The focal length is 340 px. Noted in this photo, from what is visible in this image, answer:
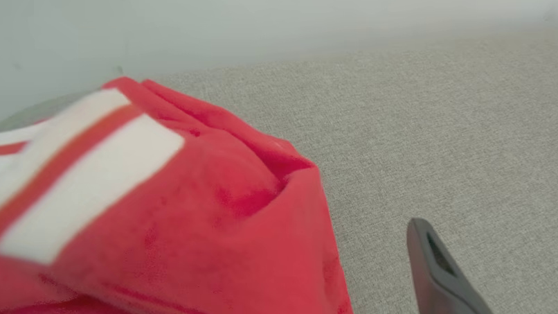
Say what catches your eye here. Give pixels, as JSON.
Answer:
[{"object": "clothing", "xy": [144, 240]}]

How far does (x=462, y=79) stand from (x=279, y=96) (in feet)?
0.561

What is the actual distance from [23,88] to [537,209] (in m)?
0.506

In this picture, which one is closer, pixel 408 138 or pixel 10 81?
pixel 408 138

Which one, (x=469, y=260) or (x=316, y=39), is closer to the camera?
(x=469, y=260)

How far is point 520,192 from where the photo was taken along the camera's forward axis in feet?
0.712

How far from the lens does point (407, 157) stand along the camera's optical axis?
23.5 cm

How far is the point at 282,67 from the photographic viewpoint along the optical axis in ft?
1.032

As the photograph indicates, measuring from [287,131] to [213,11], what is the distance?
20.9 centimetres

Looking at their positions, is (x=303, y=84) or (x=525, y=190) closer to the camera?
(x=525, y=190)

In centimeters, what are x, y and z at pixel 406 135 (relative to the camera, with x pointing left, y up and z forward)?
(-9.7, 1.8, 25.0)

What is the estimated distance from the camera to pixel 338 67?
0.312m

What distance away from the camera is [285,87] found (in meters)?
0.292

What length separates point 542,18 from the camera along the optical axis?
1.599ft

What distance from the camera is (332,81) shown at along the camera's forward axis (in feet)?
0.976

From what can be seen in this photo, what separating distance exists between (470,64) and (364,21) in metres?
0.170

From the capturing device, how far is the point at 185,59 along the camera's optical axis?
1.414ft

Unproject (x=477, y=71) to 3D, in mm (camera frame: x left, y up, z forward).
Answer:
(-188, 84, 305)
